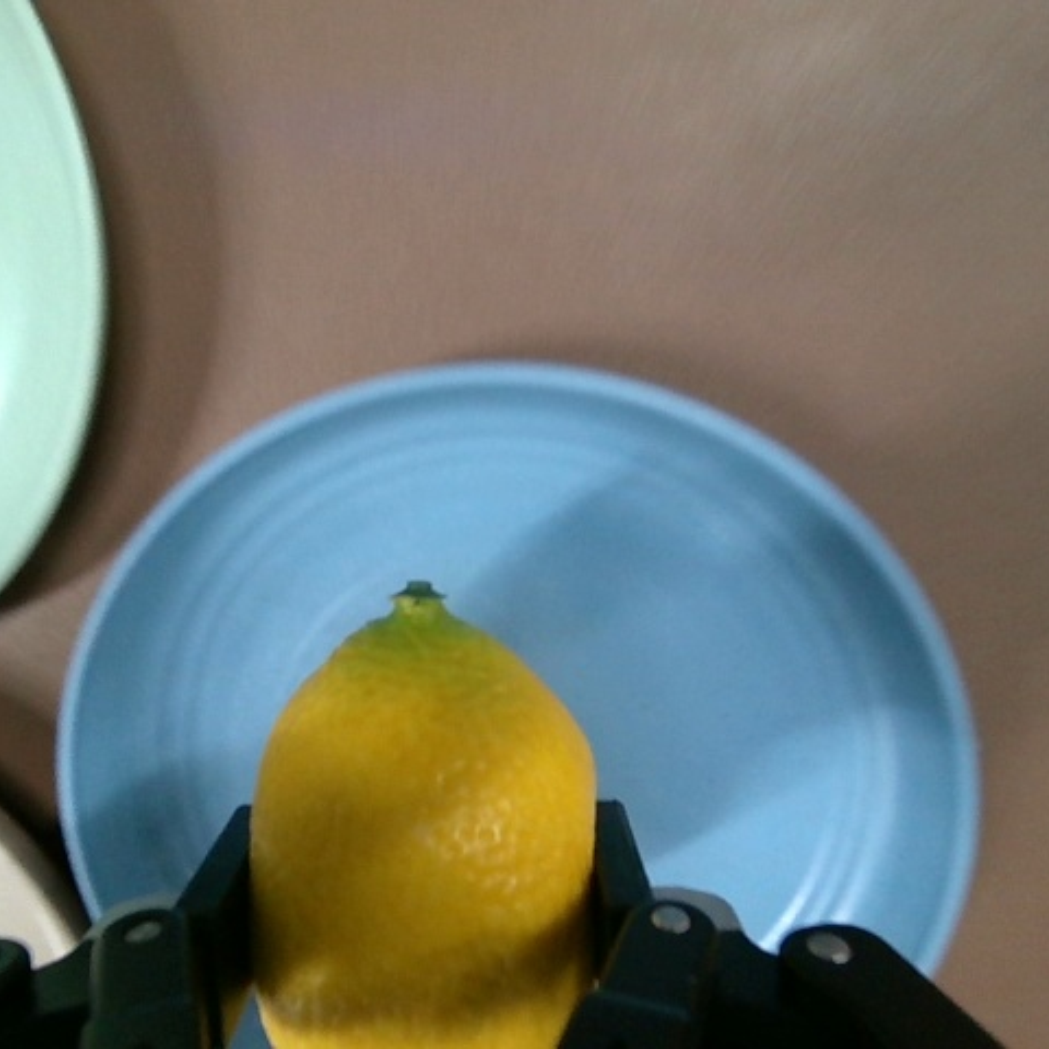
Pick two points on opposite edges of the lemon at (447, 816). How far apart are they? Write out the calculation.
Real size ≈ 5.2 cm
Edges: (254, 816), (593, 816)
Size in pixels = 593 - 254 = 339 px
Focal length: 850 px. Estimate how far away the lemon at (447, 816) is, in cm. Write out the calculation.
Depth = focal length · real size / size in pixels = 850 · 5.2 / 339 = 13.0 cm
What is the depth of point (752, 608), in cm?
18.1
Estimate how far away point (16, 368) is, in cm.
18.1
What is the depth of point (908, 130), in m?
0.169
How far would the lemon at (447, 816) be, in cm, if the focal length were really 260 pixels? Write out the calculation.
Depth = focal length · real size / size in pixels = 260 · 5.2 / 339 = 4.0 cm
